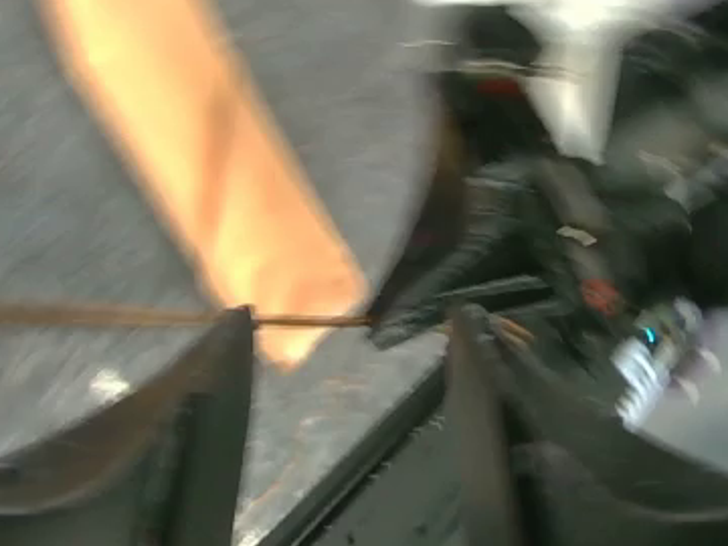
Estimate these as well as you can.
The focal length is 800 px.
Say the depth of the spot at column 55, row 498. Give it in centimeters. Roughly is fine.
I'd estimate 6 centimeters.
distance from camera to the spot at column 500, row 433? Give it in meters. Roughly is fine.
The depth is 0.12 meters.
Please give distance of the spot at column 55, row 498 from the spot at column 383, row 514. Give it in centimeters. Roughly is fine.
Looks like 45 centimeters.
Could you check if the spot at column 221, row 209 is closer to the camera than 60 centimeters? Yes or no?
Yes.
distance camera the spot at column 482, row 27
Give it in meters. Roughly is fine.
0.18 meters or so.
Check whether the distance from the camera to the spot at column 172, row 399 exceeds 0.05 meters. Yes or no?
Yes.
